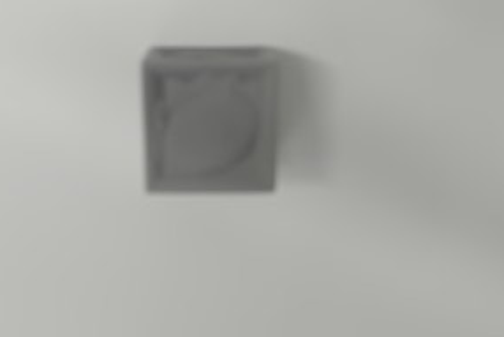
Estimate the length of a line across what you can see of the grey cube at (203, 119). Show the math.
Actual span: about 5.3 cm
Edges: (145, 119), (275, 119)
Span in the image = 275 - 145 = 130 px
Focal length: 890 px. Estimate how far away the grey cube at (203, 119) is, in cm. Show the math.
Depth = focal length * actual span / span in the image = 890 * 5.3 / 130 = 36.3 cm
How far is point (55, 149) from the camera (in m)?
0.415
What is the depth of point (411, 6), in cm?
39.6
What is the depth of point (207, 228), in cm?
42.5
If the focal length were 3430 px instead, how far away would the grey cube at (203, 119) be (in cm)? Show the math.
Depth = focal length * actual span / span in the image = 3430 * 5.3 / 130 = 139.8 cm
